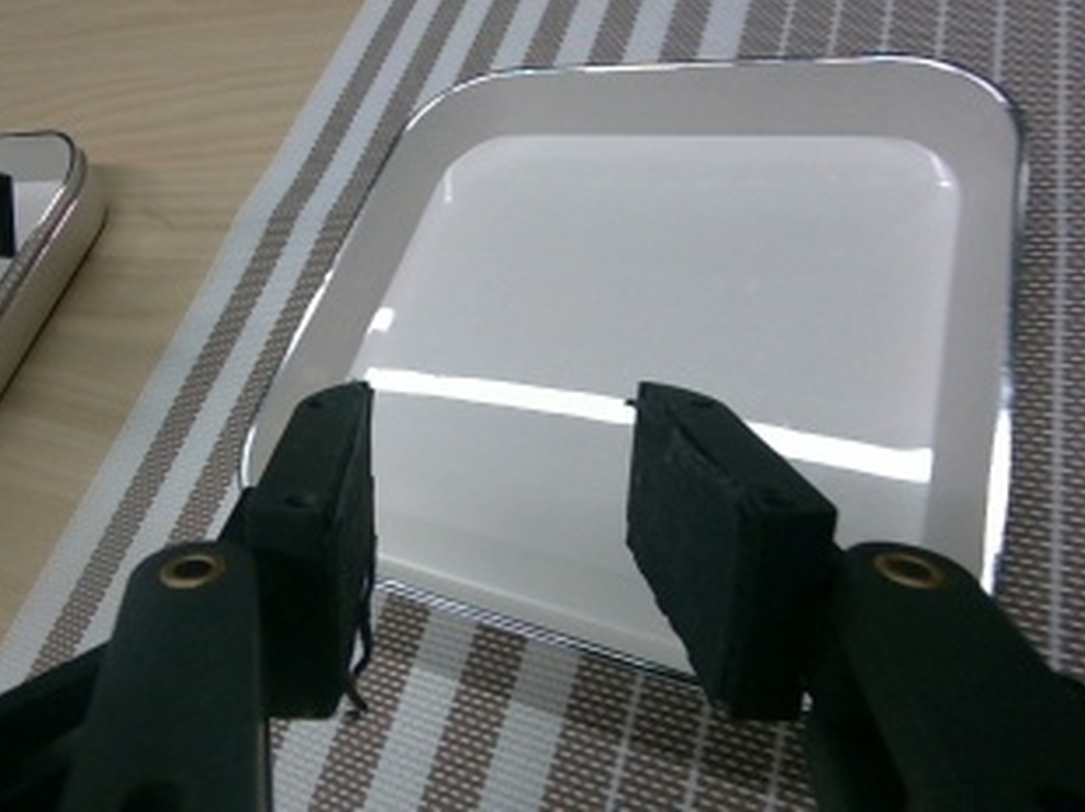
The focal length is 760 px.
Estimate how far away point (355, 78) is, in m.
0.282
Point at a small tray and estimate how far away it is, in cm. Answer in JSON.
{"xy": [722, 229], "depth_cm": 19.2}
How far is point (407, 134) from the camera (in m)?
0.222
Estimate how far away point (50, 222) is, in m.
0.262
